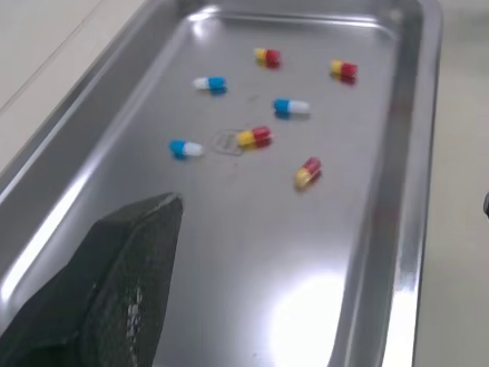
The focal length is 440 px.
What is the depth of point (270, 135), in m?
0.255
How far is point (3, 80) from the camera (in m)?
0.315
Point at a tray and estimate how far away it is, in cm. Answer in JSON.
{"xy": [291, 321], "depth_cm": 18.8}
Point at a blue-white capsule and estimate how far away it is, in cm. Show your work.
Position in the image: (283, 106)
Edge pixels: (274, 107), (309, 107)
Apparent size = 309 - 274 = 35 px
True size ≈ 2.1 cm
Depth = focal length × true size / apparent size = 440 × 2.1 / 35 = 26.4 cm
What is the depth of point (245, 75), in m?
0.296
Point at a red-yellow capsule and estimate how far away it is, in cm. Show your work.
Position in the image: (311, 170)
Edge pixels: (295, 185), (319, 161)
Apparent size = √((319 - 295)² + (185 - 161)²) = 34 px
True size ≈ 1.8 cm
Depth = focal length × true size / apparent size = 440 × 1.8 / 34 = 23.3 cm
